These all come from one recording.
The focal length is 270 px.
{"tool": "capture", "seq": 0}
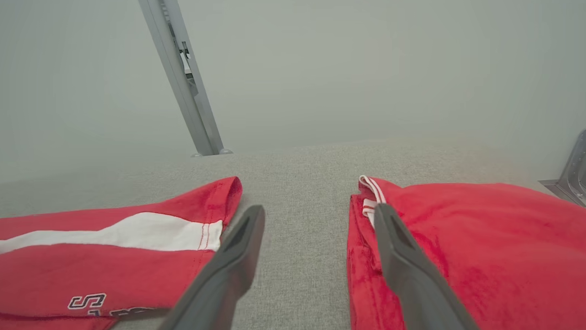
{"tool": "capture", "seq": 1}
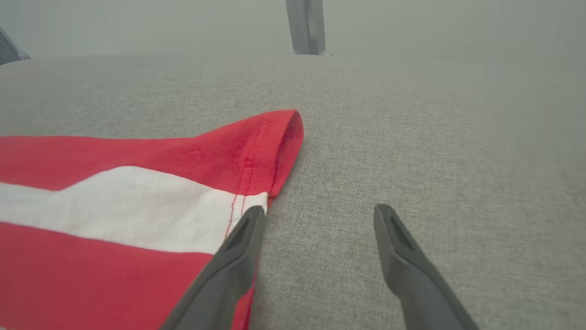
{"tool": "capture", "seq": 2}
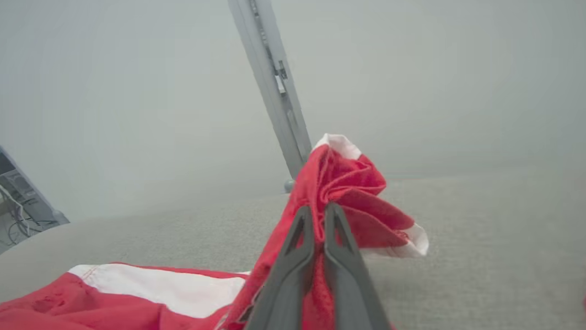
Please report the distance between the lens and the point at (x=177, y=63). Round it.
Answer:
0.59 m
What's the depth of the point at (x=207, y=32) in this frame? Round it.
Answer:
0.54 m
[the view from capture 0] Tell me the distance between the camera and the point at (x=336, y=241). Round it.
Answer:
0.23 m
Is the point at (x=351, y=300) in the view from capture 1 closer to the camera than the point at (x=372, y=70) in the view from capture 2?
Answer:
yes
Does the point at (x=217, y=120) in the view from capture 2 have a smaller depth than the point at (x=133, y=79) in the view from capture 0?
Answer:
no
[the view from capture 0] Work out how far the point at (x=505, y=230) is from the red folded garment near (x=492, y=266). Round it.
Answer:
0.06 m
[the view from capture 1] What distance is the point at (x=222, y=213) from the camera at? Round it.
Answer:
0.12 m
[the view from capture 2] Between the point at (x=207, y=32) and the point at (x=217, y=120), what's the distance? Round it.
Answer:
0.18 m
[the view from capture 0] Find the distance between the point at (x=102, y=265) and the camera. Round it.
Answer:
0.21 m
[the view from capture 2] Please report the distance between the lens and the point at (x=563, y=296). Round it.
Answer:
0.14 m
